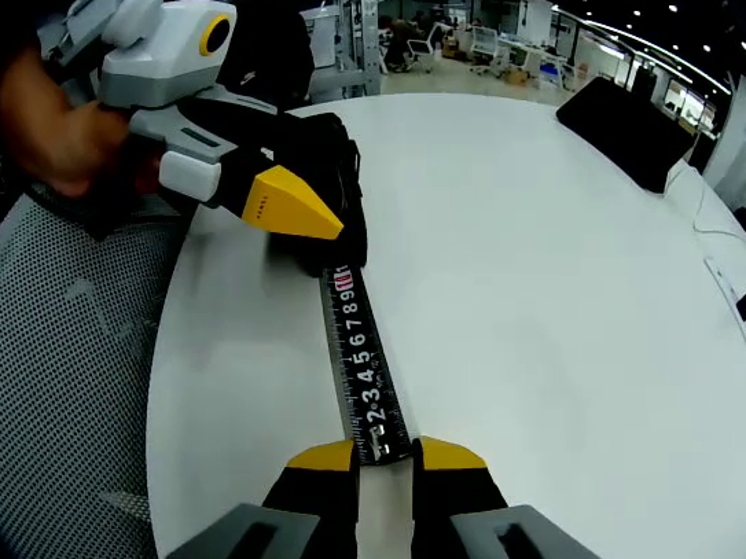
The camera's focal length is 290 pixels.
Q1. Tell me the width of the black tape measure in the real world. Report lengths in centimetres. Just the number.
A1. 2.6

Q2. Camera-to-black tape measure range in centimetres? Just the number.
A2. 13.1

